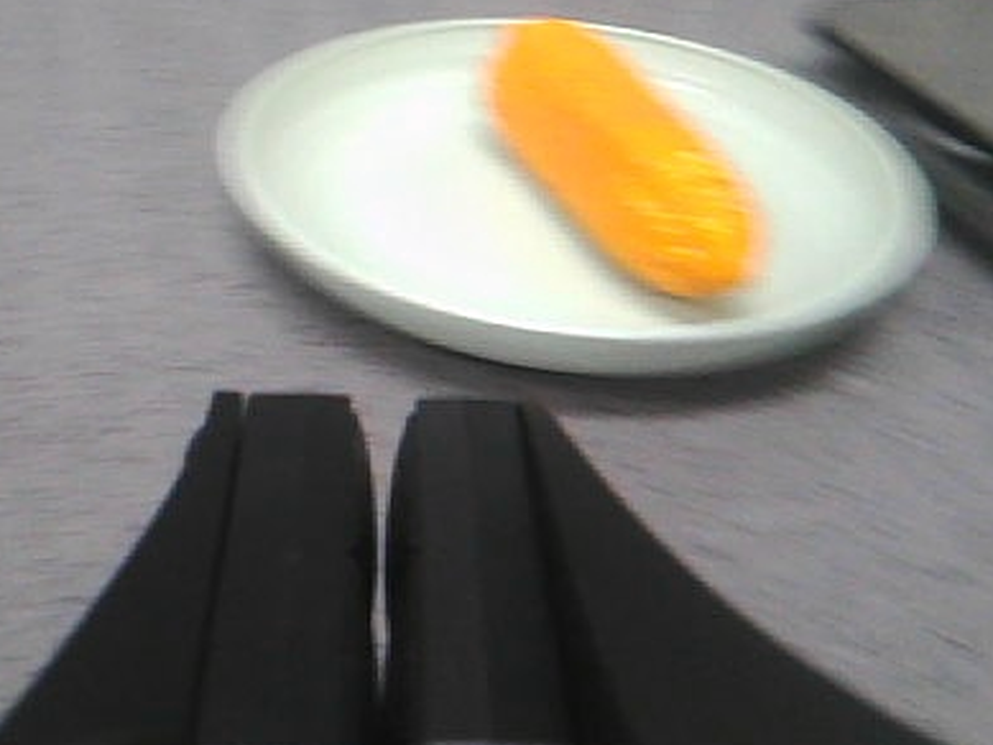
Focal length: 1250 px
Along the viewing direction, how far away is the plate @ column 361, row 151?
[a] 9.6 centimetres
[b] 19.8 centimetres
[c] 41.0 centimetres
c
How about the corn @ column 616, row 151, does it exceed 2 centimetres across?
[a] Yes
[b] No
a
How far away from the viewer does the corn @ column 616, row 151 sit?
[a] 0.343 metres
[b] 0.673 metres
a
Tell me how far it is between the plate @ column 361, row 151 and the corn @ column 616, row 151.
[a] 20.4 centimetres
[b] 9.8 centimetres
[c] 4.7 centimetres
b
